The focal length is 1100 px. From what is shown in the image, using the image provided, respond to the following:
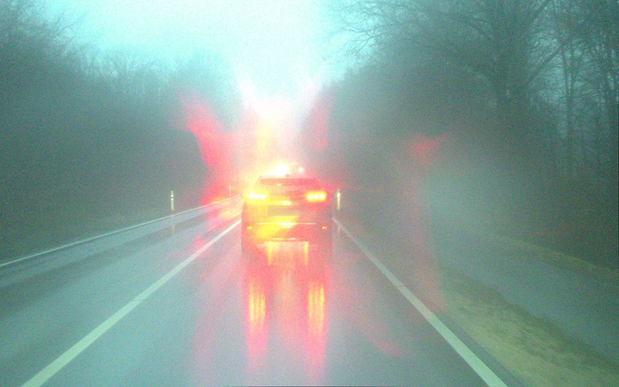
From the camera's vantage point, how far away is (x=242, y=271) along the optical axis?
1999 cm

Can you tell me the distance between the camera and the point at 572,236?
34472 millimetres

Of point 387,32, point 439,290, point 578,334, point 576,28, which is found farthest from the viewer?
point 387,32

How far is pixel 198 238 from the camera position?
19.9m

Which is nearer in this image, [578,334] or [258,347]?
[578,334]

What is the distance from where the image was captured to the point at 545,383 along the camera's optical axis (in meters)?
8.27

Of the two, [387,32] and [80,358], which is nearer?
[80,358]

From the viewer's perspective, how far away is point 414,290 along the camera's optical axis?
574 inches

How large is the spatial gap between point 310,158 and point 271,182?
822 mm

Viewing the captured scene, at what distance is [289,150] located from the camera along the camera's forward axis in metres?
20.0

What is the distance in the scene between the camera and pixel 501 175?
4411 cm

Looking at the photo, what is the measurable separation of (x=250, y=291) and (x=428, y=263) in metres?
3.29

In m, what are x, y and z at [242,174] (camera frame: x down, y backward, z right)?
(-0.27, -20.04, -1.17)

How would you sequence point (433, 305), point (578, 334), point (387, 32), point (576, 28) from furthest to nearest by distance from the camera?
point (387, 32), point (576, 28), point (433, 305), point (578, 334)

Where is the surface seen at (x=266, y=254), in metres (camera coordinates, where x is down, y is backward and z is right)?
(1.17, -20.07, -0.75)

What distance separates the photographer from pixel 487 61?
143 ft

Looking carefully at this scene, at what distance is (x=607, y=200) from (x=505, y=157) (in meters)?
15.3

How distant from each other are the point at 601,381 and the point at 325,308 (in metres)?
11.5

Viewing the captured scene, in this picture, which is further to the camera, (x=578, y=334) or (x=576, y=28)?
(x=576, y=28)

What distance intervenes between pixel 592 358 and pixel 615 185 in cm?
1967

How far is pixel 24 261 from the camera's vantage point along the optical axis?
2038 centimetres

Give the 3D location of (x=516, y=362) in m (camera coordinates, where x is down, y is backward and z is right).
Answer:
(1.46, -9.41, 1.78)

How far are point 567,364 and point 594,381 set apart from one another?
2.26ft
